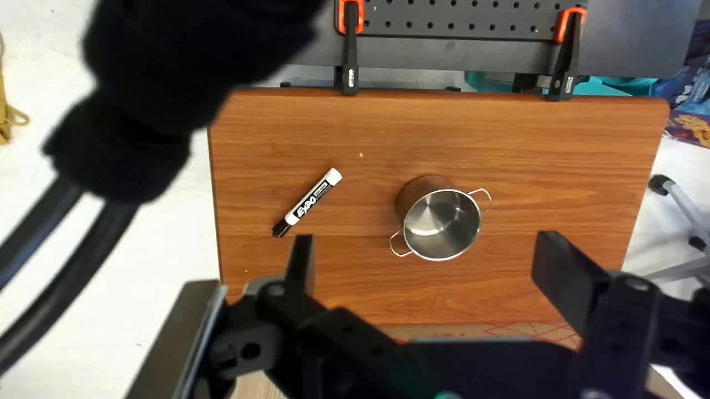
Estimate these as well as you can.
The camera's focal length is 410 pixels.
I need to know: is the surface at (400, 318) nearer the camera than the surface at (533, 74) is?
=> nope
How much farther from the camera is the surface at (181, 249) than the surface at (257, 143)? I need it in metres.
=> It's 0.89 meters farther away.
I'm checking: the surface at (565, 214) further than 0.3 meters from the camera?
=> yep
Depth of the surface at (179, 314) from the viewer? I need it in metres.
=> 0.10 meters, roughly.
From the camera, how far is the surface at (155, 318)? I need it in metres.
=> 1.50 meters from the camera.
What is the true 3D distance from the surface at (155, 318) to the surface at (257, 143)? I need it in metres.
=> Straight line: 1.27 meters.
Report the point-to-point distance between the surface at (181, 249) and the surface at (565, 214). I need it in metres.
=> Around 1.22 meters, point to point.
